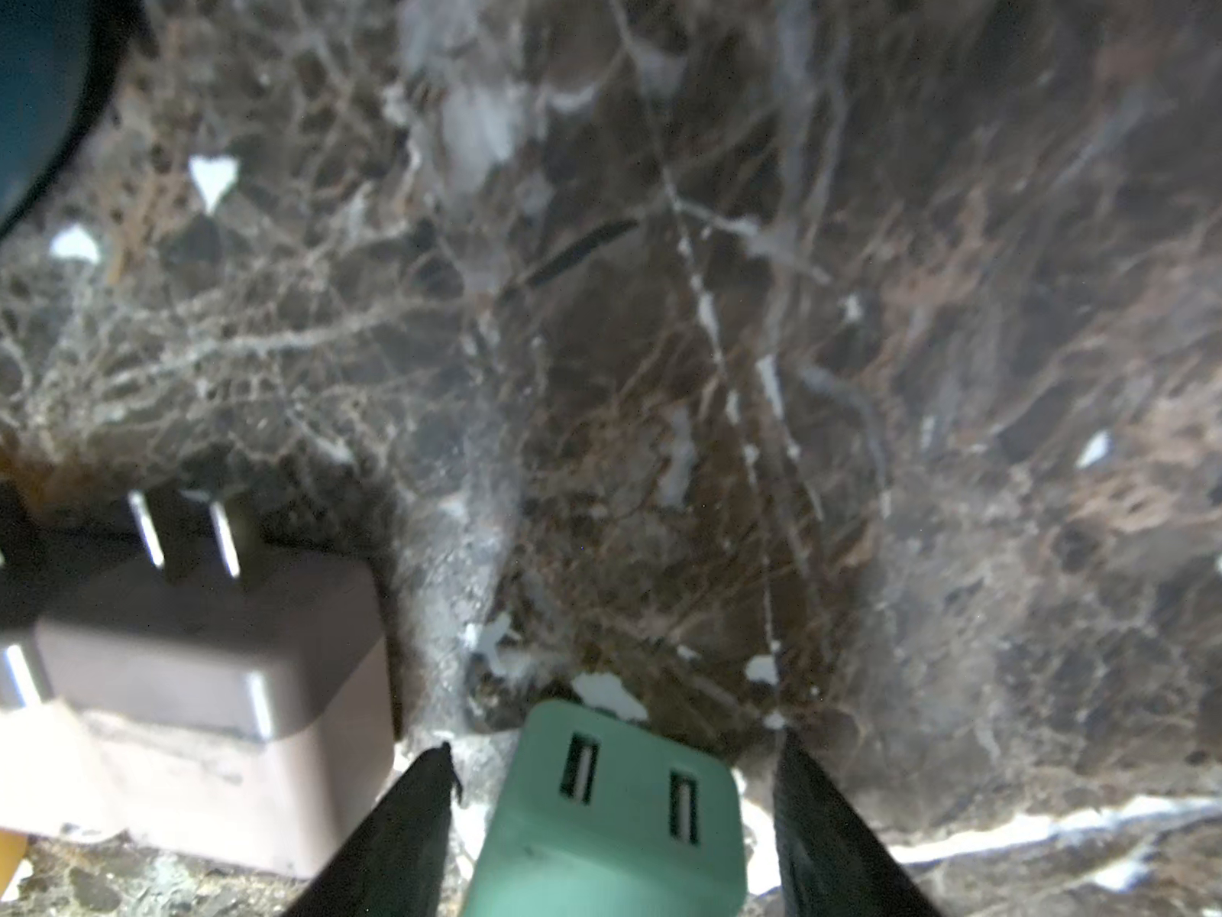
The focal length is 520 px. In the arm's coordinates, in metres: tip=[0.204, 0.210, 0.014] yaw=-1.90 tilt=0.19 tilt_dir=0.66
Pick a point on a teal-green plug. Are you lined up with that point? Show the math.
Teal-green plug: pixel (613, 818)
Going straight down, the gripper lands at: (611, 758)
Error right in the picture: about 0.002 m
Error up in the picture: about 0.006 m (measured in the arm's xy plane; from this camera angle, the point appears below the landing spot)
Picture right, in the arm's axes = (cos(yaw), sin(yaw)) = (cos(-1.90), sin(-1.90)) = (-0.323, -0.946)
Picture up, in the arm's axes = (-sin(yaw), cos(yaw)) = (0.946, -0.323)
Move = error right * picture right + error up * picture up = 0.002 * (-0.323, -0.946) + 0.006 * (0.946, -0.323) = (0.005, -0.004) m
New position = tip + move = (0.204, 0.210) + (0.005, -0.004) = (0.209, 0.206) m
Distance to move = sqrt(0.005^2 + (-0.004)^2) = 0.006 m
Lined up (within 0.02 m)? 0.006 < 0.02, so yes
